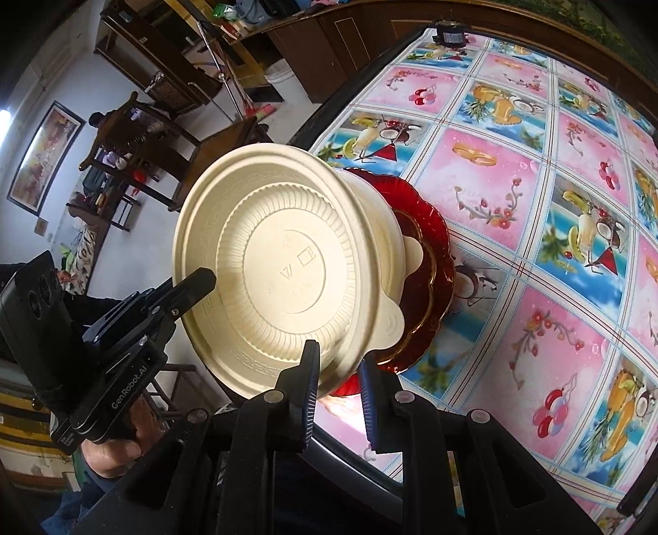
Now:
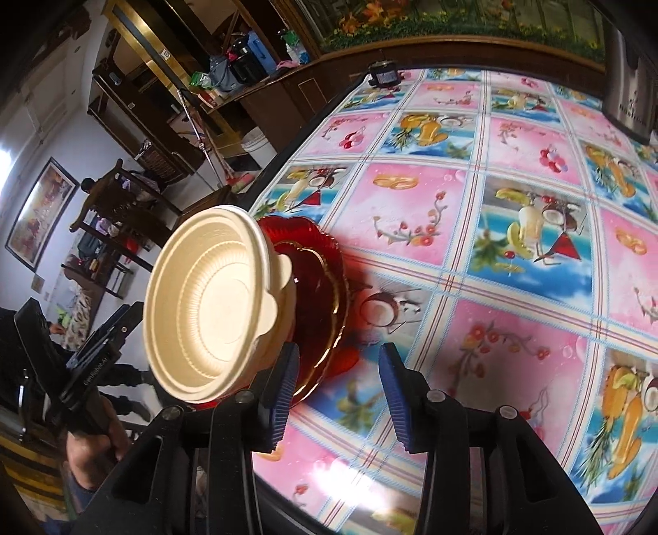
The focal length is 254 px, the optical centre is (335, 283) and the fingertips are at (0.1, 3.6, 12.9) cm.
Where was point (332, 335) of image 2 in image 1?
[430, 303]
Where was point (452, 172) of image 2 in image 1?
[527, 161]
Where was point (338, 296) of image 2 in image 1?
[435, 267]
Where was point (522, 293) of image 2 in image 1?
[572, 291]
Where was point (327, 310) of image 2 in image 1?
[425, 278]
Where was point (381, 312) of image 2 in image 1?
[463, 285]
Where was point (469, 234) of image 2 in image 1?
[539, 227]
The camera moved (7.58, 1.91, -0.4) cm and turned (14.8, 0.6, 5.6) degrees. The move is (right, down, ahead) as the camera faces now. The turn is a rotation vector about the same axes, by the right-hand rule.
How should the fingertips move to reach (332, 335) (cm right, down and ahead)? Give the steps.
Match in image 1: (430, 303)
Lens distortion: small
Without the rotation = (430, 303) rotated by (-14.8, -0.6, -5.6) degrees = (437, 362)
Shift in x = 437 - 332 = 105 px
Pixels from centre = 437 - 335 = 102 px
Depth = (focal length × move right - pixels from centre × move ahead) / shift = (254 × 7.58 - 102 × (-0.4)) / 105 = (1925.32 - (-40.8)) / 105 = 1966.12 / 105 = 18.7 cm
Right of the camera = (x - centre x) × depth / focal length = (332 - 335) × 18.7 / 254 = -0.2 cm
Down from the camera = (y - centre y) × depth / focal length = (335 - 283) × 18.7 / 254 = 3.8 cm
From the fingertips = (right, down, depth) - fingertips = (-0.2, 3.8, 18.7) - (0.1, 3.6, 12.9) = (-0.3, 0.2, 5.8) cm
Between the fingers? no
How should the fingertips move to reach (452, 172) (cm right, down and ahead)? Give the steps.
Match in image 1: (527, 161)
Lens distortion: too large to triangulate
Depth by eye ≈ 24.3 cm
Right of the camera ≈ 13.1 cm
Down from the camera ≈ -12.4 cm
From the fingertips = (right, down, depth) - fingertips = (13.1, -12.4, 24.3) - (0.1, 3.6, 12.9) = (13.0, -16.0, 11.4) cm
Between the fingers? no
